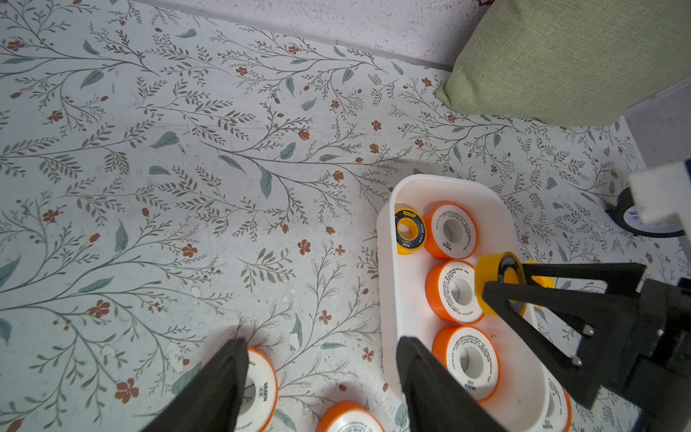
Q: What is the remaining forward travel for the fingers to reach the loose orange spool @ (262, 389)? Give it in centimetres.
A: 6.8
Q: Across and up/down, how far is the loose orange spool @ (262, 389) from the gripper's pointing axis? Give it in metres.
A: 0.062 to the left / 0.148 down
